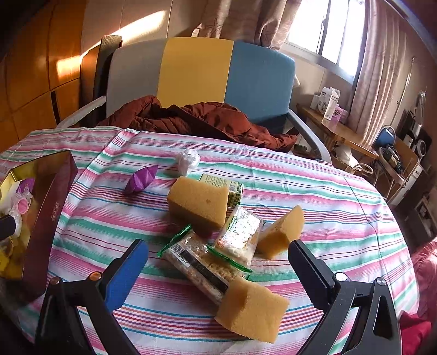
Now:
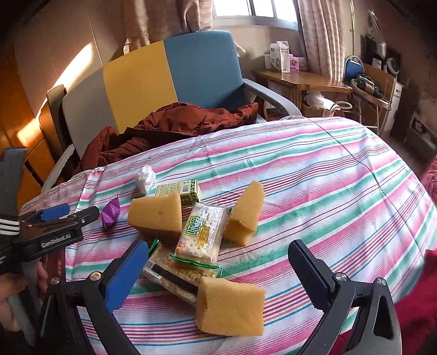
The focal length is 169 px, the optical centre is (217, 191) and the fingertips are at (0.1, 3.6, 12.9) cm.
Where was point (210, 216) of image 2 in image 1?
[250, 222]
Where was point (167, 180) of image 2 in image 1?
[209, 172]
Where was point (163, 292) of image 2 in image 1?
[183, 281]
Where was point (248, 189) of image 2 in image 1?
[293, 211]
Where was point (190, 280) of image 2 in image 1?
[220, 276]
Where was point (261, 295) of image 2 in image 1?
[286, 305]
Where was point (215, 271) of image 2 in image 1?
[245, 274]
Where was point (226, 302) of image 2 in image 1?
[260, 305]
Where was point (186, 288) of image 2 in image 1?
[214, 283]
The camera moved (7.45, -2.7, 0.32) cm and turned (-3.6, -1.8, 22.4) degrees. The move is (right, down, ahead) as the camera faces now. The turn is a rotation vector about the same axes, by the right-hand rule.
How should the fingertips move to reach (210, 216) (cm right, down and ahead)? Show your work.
In image 1: (250, 222)
Lens distortion: small
Corrected for the turn = (250, 222) rotated by (3.6, 1.8, -22.4) degrees = (262, 196)
Shift in x = 262 - 210 = 52 px
Pixels from centre = 262 - 217 = 45 px
Depth = (focal length * move right - pixels from centre * move ahead) / shift = (169 * 7.45 - 45 * 0.32) / 52 = (1259.05 - 14.4) / 52 = 1244.65 / 52 = 23.9 cm
Right of the camera = (x - centre x) * depth / focal length = (210 - 217) * 23.9 / 169 = -1.0 cm
Down from the camera = (y - centre y) * depth / focal length = (216 - 191) * 23.9 / 169 = 3.5 cm
From the fingertips = (right, down, depth) - fingertips = (-1.0, 3.5, 23.9) - (0.1, 3.6, 12.9) = (-1.1, -0.1, 11.0) cm
If I closed now, would that point be between the fingertips? no
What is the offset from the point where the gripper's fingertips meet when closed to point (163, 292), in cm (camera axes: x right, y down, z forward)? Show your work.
In image 1: (183, 281)
Lens distortion: too large to triangulate
Depth by eye ~ 18.2 cm
Right of the camera ~ -7.1 cm
Down from the camera ~ 13.1 cm
From the fingertips = (right, down, depth) - fingertips = (-7.1, 13.1, 18.2) - (0.1, 3.6, 12.9) = (-7.2, 9.5, 5.3) cm
If I closed now, would that point be between the fingertips? no
